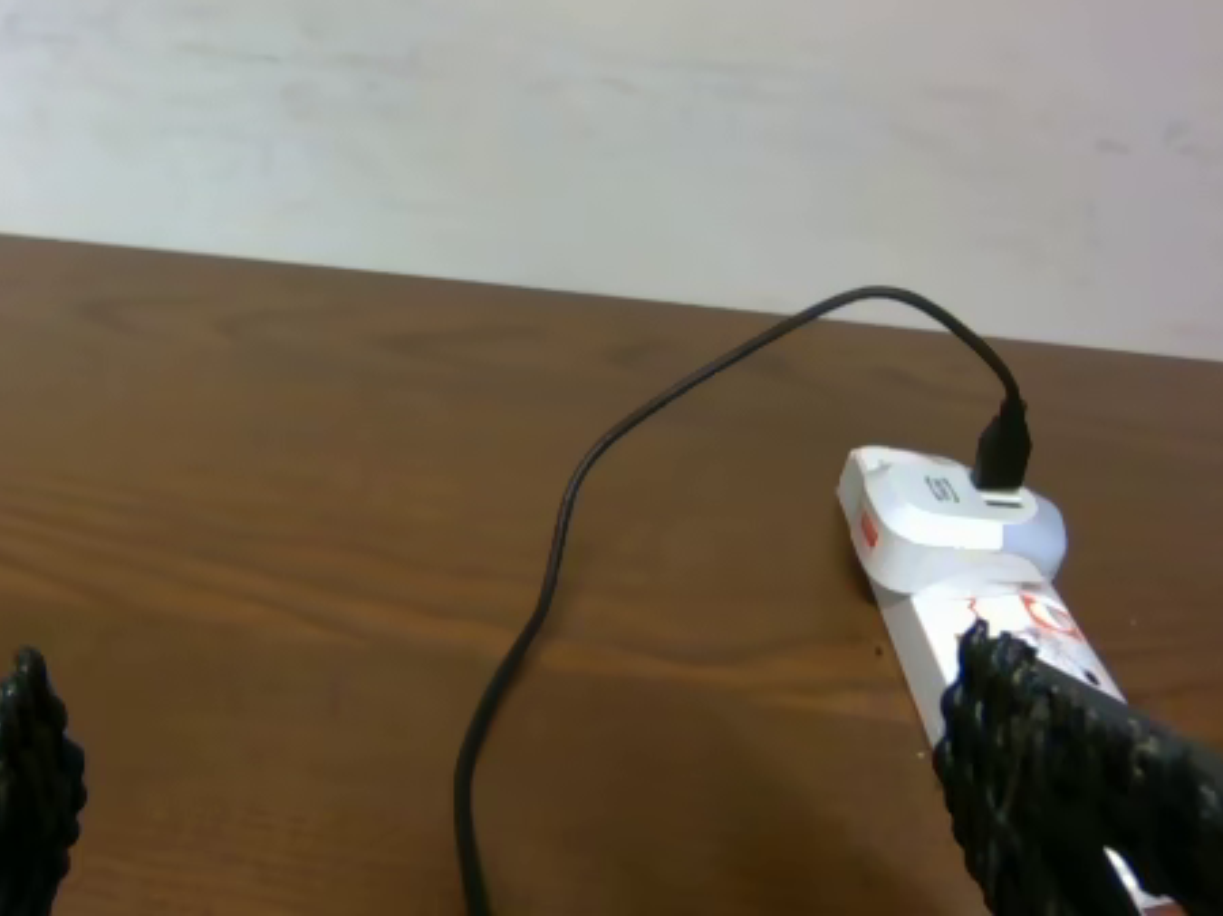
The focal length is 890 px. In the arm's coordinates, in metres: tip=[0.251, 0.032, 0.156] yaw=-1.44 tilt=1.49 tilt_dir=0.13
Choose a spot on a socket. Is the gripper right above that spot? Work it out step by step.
Socket: at (960, 550)
Spot straight below the gripper: below the image
Error right in the image ≈ 0.173 m
Error up in the image ≈ 0.189 m
Image right, in the arm's axes = (cos(yaw), sin(yaw)) = (cos(-1.44), sin(-1.44)) = (0.130, -0.991)
Image up, in the arm's axes = (-sin(yaw), cos(yaw)) = (0.991, 0.130)
Move = error right × image right + error up × image up = 0.173 × (0.130, -0.991) + 0.189 × (0.991, 0.130) = (0.210, -0.147) m
New position = tip + move = (0.251, 0.032) + (0.210, -0.147) = (0.461, -0.115) m
Length of the move = √(0.210² + (-0.147)²) = 0.256 m
Lined up (within 0.02 m)? 0.256 ≥ 0.02, so no
